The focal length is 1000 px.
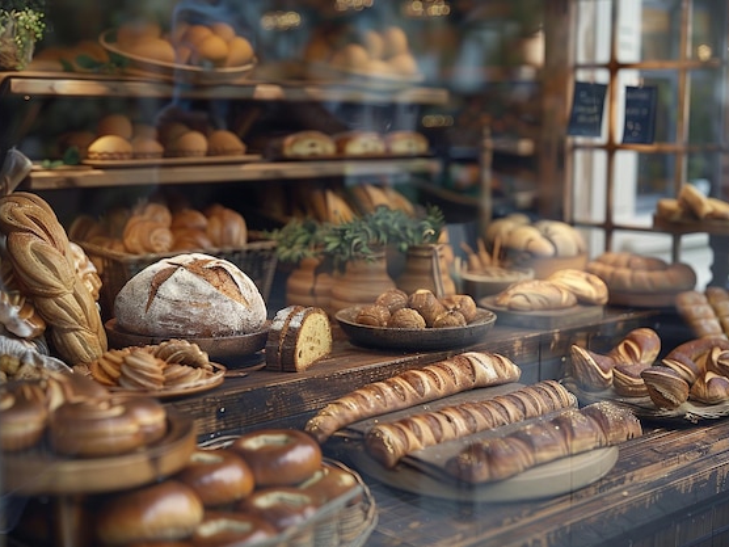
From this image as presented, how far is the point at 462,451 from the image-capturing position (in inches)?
89.1

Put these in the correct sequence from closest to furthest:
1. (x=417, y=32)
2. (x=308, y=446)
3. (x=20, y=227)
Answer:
(x=308, y=446)
(x=20, y=227)
(x=417, y=32)

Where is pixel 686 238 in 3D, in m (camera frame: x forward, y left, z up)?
(4.83, -1.56, 0.17)

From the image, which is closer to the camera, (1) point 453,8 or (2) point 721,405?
(2) point 721,405

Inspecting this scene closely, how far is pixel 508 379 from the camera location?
9.15ft

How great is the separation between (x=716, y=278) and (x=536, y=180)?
1.42 m

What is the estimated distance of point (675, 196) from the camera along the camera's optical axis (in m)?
4.20

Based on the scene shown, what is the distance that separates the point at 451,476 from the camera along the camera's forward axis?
7.25ft

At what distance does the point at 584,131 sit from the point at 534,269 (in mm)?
1008

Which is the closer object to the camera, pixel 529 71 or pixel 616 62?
pixel 616 62

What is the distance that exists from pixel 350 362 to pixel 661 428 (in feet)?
3.02

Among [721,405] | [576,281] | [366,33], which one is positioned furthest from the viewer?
[366,33]

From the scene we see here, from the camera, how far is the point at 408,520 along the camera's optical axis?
7.22 ft

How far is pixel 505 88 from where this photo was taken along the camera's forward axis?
601 centimetres

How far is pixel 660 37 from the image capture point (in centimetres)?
448

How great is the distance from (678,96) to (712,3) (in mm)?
410

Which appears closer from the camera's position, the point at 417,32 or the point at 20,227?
the point at 20,227

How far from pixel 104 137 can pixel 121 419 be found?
8.28 ft

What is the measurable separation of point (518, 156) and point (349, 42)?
49.6 inches

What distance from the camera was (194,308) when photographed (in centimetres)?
253

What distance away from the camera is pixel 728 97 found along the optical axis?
14.1ft

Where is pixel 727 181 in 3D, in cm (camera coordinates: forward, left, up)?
(439, -160, 40)

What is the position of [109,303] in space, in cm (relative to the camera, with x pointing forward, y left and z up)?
(284, 73, -9)
